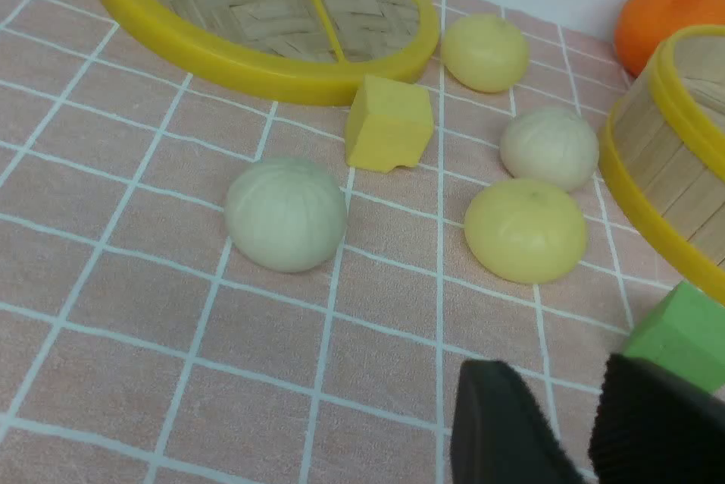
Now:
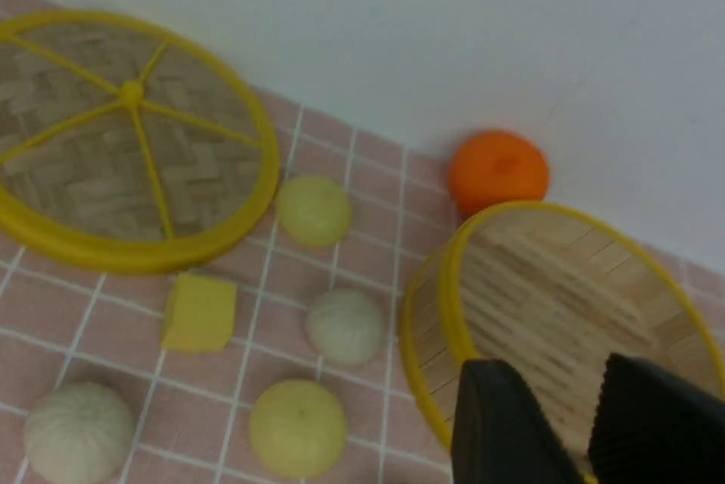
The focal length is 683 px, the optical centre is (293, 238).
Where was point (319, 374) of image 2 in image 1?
hidden
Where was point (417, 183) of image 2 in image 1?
[580, 53]
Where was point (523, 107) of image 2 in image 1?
out of view
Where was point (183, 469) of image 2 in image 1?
[399, 273]
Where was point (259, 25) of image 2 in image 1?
out of view
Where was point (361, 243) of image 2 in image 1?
[537, 97]
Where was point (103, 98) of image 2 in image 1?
out of view
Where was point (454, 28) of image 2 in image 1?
out of view
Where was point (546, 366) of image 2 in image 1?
out of view
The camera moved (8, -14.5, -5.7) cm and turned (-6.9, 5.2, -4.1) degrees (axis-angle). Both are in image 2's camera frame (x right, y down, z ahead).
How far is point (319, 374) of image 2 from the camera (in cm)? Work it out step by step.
In image 1: hidden, so can't triangulate
Estimated depth ≈ 44.0 cm
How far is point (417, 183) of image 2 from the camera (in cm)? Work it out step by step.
In image 1: (580, 53)
Lens distortion: small
Corrected for the turn = (580, 53) rotated by (6.9, -5.2, 4.1) degrees = (534, -11)
Parallax in y = -11 - 183 = -194 px
Pixels from centre = -11 - 238 = -249 px
Depth = (focal length × move down - pixels from centre × move ahead) / parallax = (683 × (-14.5) - (-249) × (-5.7)) / (-194) = (-9903.5 - 1419.3) / (-194) = -11322.8 / (-194) = 58.4 cm
